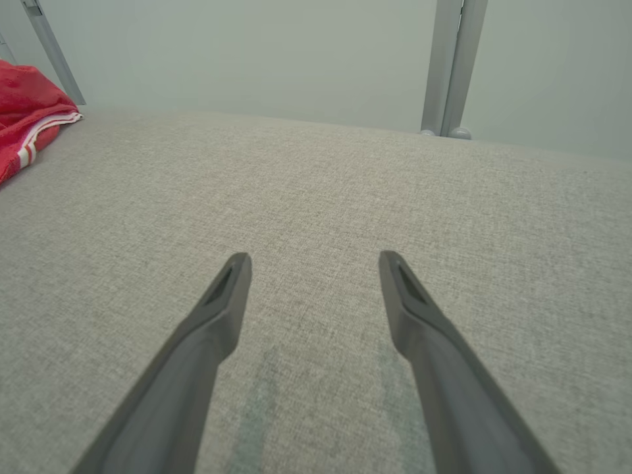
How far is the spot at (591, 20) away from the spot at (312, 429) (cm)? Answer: That's roughly 59.5 centimeters.
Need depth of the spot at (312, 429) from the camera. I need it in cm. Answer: Maybe 10.6 centimeters.
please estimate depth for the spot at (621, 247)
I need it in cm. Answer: Approximately 16.5 centimeters.
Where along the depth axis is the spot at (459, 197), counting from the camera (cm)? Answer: The depth is 20.1 centimeters.
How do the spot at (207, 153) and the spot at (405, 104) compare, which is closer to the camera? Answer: The nearer one is the spot at (207, 153).
